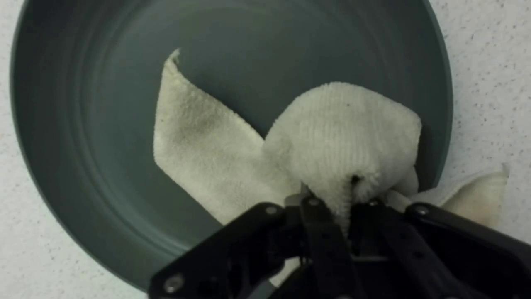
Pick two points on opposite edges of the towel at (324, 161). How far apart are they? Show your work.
True size ~ 20.3 cm
Opposite edges: (155, 129), (502, 195)
Size in the image = sqrt((502 - 155)**2 + (195 - 129)**2) = 353 px
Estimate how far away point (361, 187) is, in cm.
13.5
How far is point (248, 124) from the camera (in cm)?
19.4
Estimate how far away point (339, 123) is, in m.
0.144
